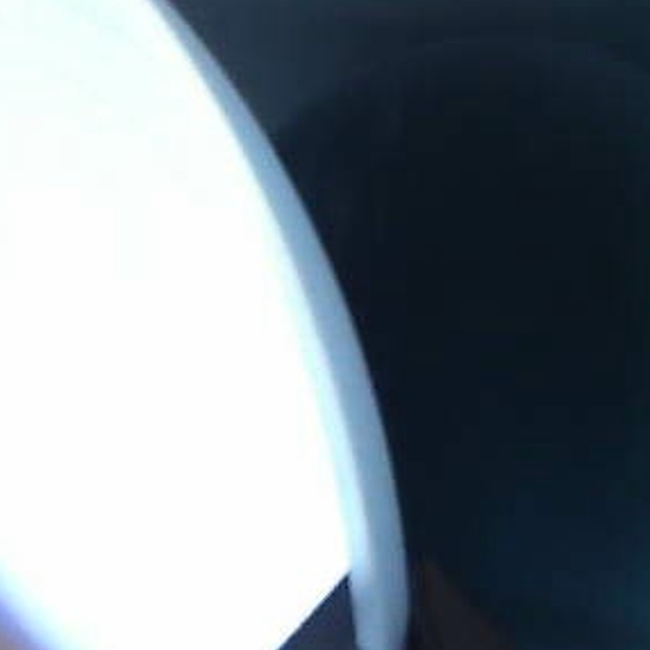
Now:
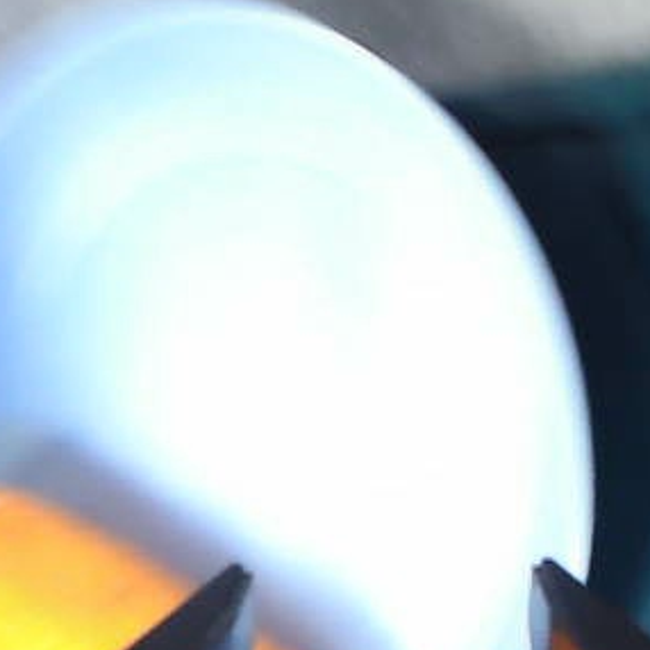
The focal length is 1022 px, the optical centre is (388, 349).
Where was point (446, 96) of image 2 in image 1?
out of view
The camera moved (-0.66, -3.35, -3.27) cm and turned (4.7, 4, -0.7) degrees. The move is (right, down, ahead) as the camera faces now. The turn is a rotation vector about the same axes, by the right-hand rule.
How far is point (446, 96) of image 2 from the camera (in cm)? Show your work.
In image 1: out of view, so can't triangulate
Estimated depth ~ 22.0 cm
